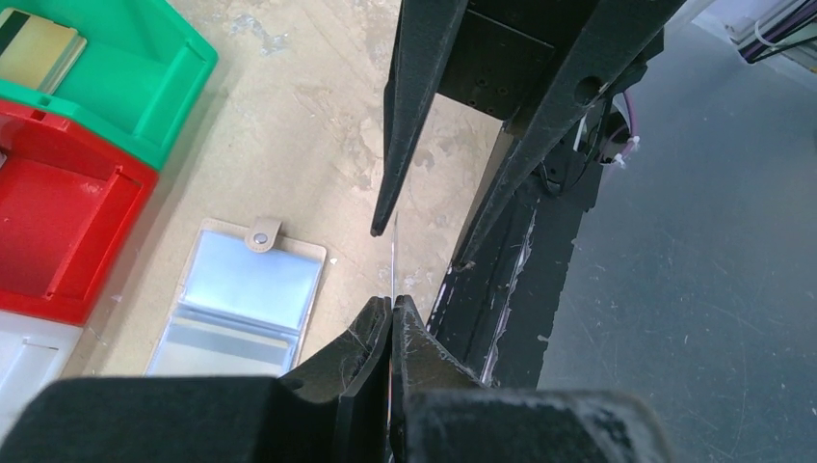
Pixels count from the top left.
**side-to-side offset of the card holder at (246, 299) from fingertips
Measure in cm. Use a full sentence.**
For the fingers to line up with the card holder at (246, 299), the hand should shift 12.7 cm to the left.

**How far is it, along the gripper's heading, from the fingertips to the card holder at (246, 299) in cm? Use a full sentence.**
The fingertips would draw level with the card holder at (246, 299) after a forward move of 10.4 cm.

